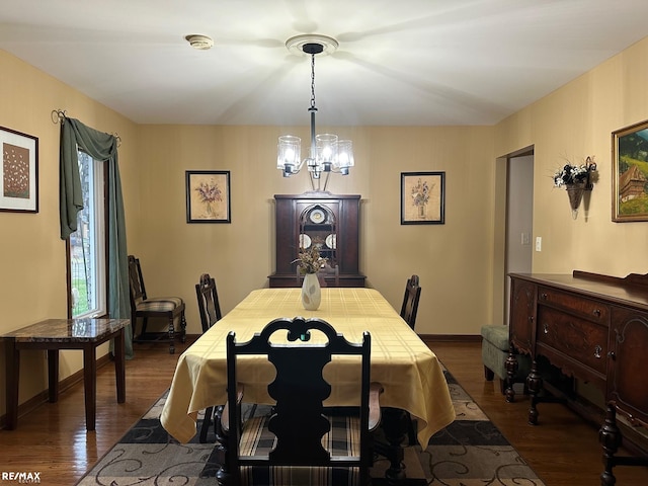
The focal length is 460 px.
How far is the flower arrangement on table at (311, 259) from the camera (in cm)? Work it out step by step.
Opposite edges: (291, 262), (326, 262)
Real size ≈ 21.9 cm
Size in the image = 326 - 291 = 35 px
Distance = focal length · real size / size in the image = 460 · 21.9 / 35 = 287.8 cm
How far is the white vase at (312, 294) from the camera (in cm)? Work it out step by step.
Opposite edges: (311, 273), (311, 311)
Real size ≈ 23.6 cm
Size in the image = 311 - 273 = 38 px
Distance = focal length · real size / size in the image = 460 · 23.6 / 38 = 285.7 cm
